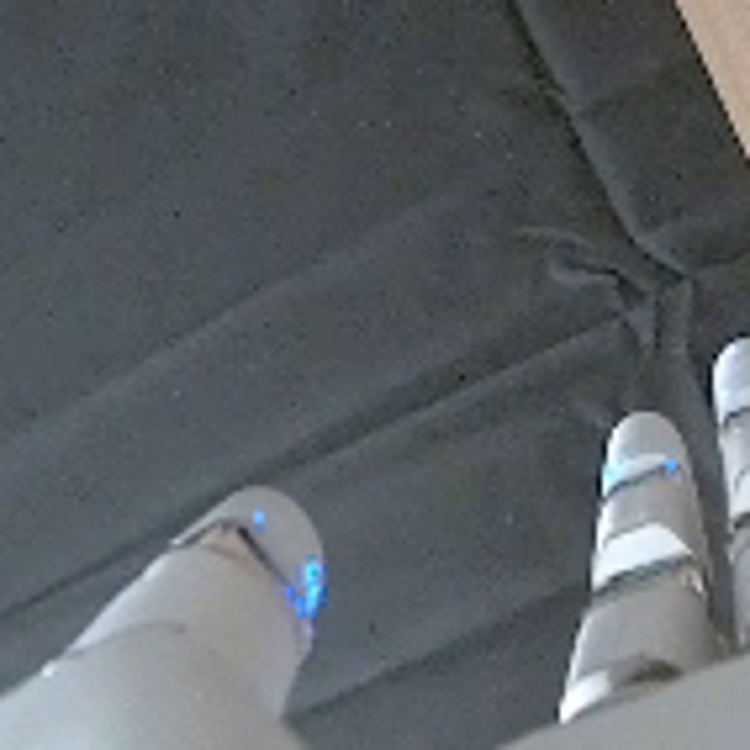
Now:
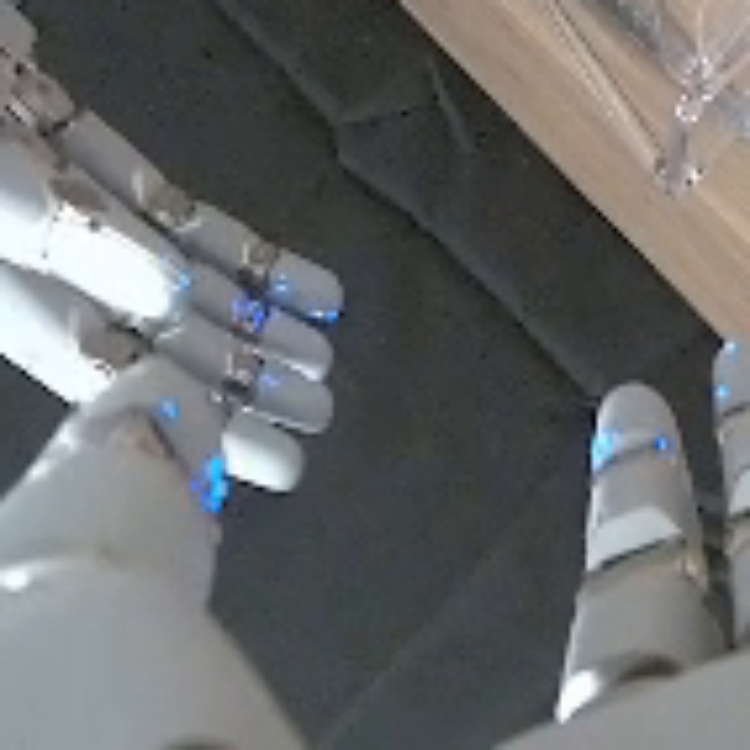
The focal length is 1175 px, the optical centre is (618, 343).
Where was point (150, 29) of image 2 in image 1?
out of view
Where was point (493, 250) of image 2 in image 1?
out of view
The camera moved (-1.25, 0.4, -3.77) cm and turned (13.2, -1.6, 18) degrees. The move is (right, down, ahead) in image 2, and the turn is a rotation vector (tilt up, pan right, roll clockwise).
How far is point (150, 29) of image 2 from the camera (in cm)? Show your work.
Same point in image 1: out of view, so can't triangulate
Depth: about 91.5 cm
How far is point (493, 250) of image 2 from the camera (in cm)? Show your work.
Same point in image 1: out of view, so can't triangulate
Depth: about 73.7 cm
